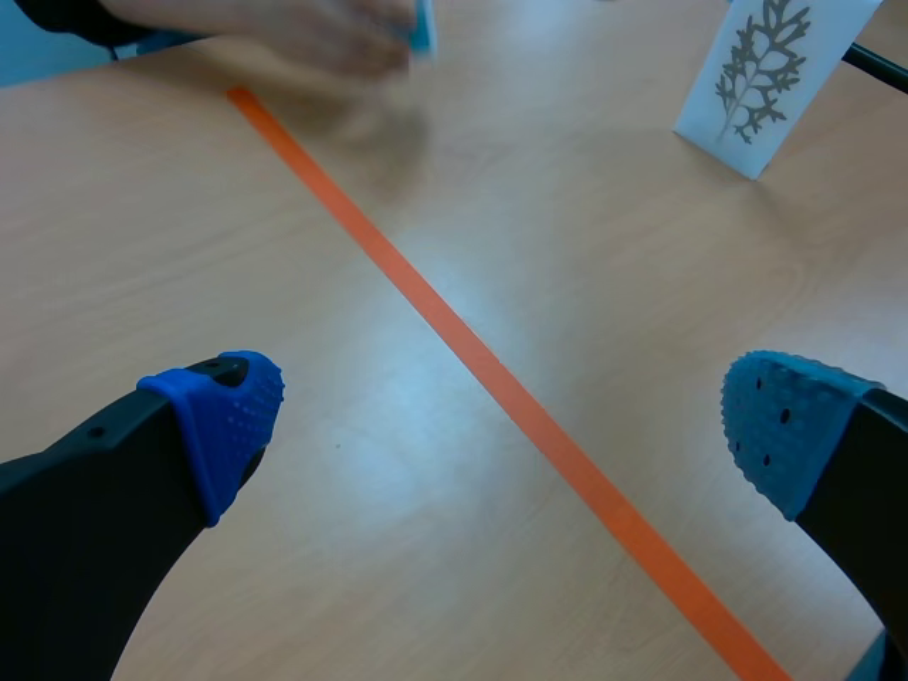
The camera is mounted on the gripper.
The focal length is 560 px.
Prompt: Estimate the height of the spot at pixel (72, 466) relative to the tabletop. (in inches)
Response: around 8.9 inches

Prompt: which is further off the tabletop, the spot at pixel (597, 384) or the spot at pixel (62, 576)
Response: the spot at pixel (62, 576)

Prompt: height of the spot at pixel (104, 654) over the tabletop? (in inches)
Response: around 8.2 inches

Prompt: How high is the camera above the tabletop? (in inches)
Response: around 11.5 inches

